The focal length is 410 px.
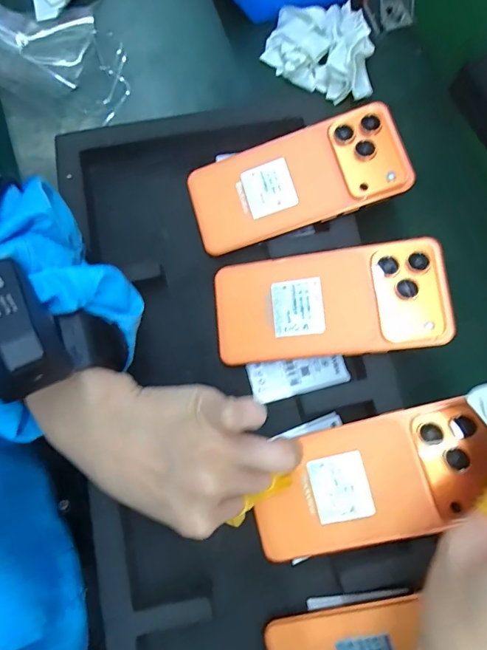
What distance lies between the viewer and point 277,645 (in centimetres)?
26.7

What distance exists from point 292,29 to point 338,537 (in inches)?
16.52

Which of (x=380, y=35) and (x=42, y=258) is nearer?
(x=42, y=258)

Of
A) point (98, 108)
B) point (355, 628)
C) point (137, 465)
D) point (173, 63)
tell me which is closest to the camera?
point (137, 465)

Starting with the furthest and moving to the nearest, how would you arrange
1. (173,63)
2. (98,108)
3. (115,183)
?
(173,63), (98,108), (115,183)

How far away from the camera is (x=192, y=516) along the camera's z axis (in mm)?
213

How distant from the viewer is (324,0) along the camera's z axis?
38.2 centimetres

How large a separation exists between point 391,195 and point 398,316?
0.300ft

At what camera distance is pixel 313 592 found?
0.285 metres

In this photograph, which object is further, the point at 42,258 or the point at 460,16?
the point at 460,16

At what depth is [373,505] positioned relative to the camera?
27.3 centimetres

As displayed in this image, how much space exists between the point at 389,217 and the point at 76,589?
0.337 m

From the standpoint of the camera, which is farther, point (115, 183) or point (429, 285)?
point (115, 183)

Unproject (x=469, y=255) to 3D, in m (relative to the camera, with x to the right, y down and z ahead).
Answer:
(0.185, -0.056, 0.338)

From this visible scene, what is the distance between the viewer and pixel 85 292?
0.234 meters

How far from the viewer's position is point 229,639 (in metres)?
0.276

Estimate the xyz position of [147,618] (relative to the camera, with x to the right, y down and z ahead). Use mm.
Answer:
(-61, 186, 262)

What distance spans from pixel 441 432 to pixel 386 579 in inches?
3.99

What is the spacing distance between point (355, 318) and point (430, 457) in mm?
103

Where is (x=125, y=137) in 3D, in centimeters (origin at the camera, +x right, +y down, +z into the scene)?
(-9.6, -15.3, 33.6)

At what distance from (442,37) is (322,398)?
1.145 ft

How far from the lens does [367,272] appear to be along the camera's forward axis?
0.976 ft

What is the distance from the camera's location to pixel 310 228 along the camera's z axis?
317 mm
